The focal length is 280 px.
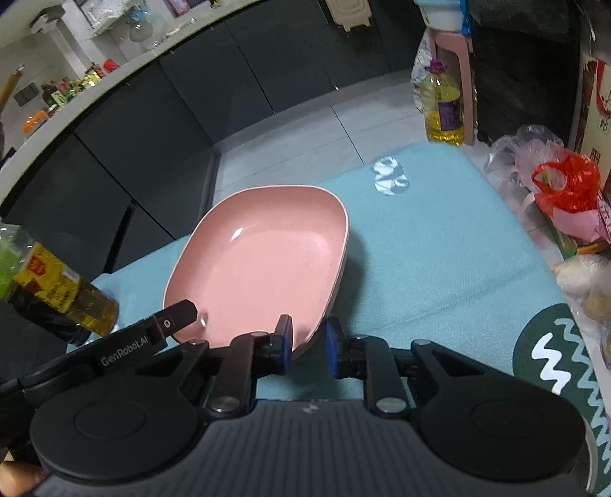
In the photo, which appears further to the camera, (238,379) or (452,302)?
(452,302)

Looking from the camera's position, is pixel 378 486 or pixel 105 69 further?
pixel 105 69

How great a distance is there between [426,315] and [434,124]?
3.383ft

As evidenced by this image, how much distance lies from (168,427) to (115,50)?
2294mm

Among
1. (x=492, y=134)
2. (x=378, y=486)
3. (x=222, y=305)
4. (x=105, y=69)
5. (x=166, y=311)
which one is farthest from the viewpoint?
(x=105, y=69)

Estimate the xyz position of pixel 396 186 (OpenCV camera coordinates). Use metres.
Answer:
(0.085, -0.065, 0.257)

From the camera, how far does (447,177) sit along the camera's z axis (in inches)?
9.50

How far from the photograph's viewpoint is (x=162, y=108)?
3.493 ft

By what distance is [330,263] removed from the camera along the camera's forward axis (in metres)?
0.19

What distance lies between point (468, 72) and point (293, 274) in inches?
40.15

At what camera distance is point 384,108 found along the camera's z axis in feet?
4.32

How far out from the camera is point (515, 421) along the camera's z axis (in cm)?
4.1

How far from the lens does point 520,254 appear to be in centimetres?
17.4

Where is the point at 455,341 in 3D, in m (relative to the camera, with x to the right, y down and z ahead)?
(0.098, 0.058, 0.163)

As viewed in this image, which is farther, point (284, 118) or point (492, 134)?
point (284, 118)

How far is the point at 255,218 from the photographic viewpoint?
0.23 m

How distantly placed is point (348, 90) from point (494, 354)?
1.61m

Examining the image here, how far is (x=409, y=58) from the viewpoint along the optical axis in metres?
1.24

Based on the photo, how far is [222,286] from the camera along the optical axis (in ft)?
0.69

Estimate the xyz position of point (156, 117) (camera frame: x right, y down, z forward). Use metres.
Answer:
(-0.659, -0.594, 1.002)

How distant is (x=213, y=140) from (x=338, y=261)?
1626 millimetres

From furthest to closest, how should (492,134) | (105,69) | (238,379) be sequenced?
(105,69)
(492,134)
(238,379)

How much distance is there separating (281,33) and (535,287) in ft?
4.91
